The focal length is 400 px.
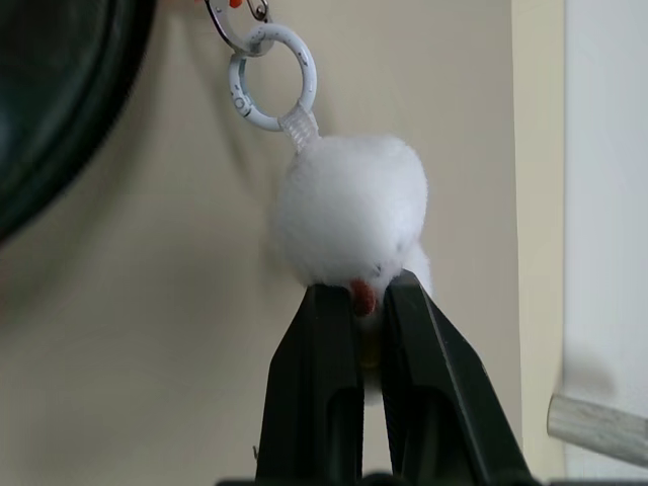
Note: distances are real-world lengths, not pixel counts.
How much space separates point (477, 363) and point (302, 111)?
0.206 ft

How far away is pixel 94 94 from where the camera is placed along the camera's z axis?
0.084 meters

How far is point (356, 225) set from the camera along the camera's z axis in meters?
0.077

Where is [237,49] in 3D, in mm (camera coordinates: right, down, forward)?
(-20, -48, 97)

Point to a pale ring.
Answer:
(271, 75)

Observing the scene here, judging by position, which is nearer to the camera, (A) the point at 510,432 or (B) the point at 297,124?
(A) the point at 510,432

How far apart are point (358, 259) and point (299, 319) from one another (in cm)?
1.6

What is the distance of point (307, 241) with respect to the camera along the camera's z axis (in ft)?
0.266

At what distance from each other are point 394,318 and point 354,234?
1.7 centimetres

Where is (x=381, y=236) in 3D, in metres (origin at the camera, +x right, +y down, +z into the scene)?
(0.012, -0.001, 0.077)

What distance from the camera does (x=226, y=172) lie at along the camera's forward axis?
4.36 inches

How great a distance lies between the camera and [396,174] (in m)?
0.083

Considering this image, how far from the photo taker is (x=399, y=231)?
0.079 metres

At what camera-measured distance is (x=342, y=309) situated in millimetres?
72

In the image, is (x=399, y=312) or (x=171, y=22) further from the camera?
(x=171, y=22)

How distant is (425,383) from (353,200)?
0.036 metres

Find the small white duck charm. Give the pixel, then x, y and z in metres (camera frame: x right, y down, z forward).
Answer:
(350, 208), at (0.006, -0.007, 0.078)

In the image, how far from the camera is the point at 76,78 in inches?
3.20
